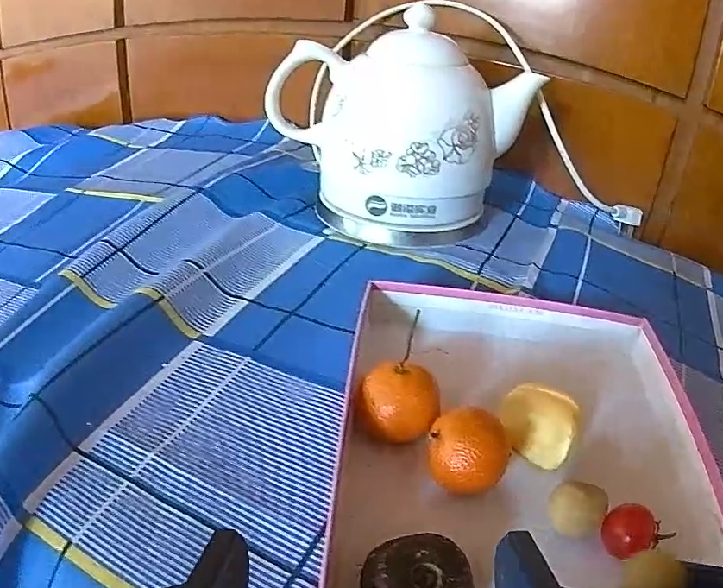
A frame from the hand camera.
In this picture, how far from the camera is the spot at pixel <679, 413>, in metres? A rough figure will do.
0.26 metres.
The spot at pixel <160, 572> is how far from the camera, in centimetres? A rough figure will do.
18 centimetres.
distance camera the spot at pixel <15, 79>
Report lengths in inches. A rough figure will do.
33 inches.
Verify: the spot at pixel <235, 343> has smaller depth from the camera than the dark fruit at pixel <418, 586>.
No.
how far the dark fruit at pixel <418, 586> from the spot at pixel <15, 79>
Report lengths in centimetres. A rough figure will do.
111 centimetres.
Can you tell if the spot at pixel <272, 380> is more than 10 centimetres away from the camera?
Yes.
